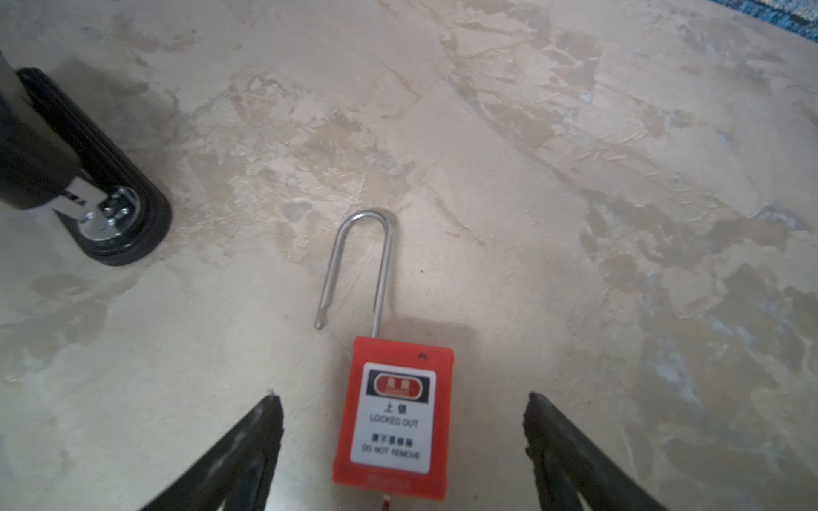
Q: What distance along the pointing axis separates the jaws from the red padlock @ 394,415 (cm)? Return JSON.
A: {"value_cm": 0.5}
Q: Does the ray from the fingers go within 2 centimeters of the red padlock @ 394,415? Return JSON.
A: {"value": true}
